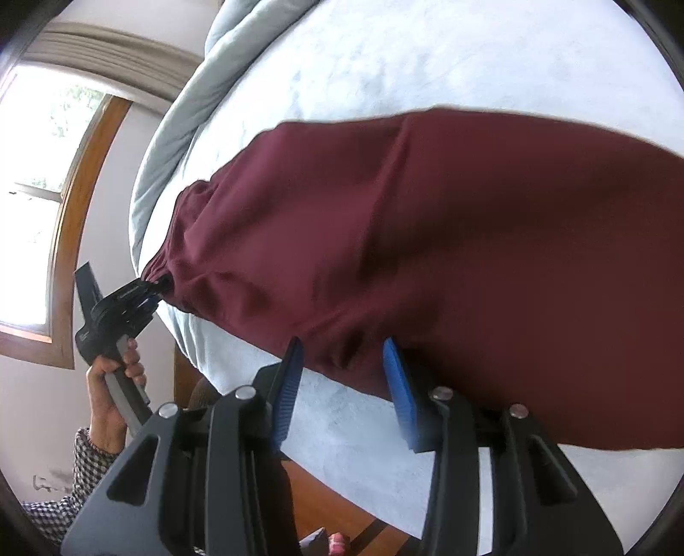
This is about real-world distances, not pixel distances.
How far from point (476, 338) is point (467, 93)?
189 millimetres

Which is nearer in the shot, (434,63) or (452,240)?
(452,240)

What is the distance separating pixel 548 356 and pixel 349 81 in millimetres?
322

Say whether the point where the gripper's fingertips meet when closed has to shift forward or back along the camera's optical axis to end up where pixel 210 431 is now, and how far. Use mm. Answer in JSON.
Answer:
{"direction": "back", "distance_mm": 71}

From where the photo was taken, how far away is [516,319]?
108mm

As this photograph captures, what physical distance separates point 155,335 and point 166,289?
3.566 ft

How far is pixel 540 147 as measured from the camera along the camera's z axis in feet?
0.316

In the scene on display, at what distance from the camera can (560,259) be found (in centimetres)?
9.9

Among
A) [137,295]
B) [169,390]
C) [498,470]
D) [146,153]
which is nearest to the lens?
[498,470]

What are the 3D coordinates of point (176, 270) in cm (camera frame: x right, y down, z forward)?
(-20.1, -1.2, 27.2)

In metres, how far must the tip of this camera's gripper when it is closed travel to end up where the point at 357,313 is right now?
0.029

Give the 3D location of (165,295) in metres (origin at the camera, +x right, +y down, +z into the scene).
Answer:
(-0.249, 0.020, 0.308)

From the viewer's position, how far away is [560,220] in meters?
0.098

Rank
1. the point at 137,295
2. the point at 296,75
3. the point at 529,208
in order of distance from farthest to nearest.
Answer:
the point at 296,75
the point at 137,295
the point at 529,208

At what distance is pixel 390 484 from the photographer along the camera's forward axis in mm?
145

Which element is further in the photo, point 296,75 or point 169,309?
point 169,309

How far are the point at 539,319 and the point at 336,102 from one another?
283 millimetres

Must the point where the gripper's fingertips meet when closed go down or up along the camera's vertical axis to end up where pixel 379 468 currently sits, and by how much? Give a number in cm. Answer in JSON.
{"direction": "down", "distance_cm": 9.9}

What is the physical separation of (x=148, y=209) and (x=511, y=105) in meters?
0.832

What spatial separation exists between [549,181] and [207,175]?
0.489 m

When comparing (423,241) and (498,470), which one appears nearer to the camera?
(498,470)

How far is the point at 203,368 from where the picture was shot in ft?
1.033

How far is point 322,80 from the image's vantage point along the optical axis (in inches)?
10.85

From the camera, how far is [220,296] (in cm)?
22.9

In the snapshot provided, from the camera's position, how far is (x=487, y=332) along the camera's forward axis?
11.6 cm

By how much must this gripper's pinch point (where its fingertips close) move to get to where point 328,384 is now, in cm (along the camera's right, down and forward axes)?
(-1.2, 4.3, 6.1)

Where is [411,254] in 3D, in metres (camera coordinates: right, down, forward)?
(0.037, -0.014, 0.137)
